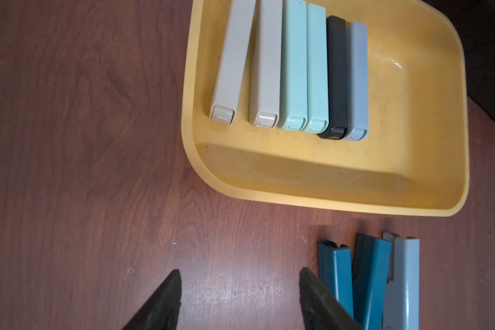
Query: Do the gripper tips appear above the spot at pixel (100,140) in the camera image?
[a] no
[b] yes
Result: [a] no
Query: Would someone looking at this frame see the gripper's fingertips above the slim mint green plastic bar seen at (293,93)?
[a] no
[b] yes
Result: [a] no
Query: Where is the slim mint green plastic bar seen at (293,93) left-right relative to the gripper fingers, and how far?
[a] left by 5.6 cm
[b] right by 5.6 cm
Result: [b] right by 5.6 cm
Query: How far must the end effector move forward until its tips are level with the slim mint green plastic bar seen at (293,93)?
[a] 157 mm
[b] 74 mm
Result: [a] 157 mm
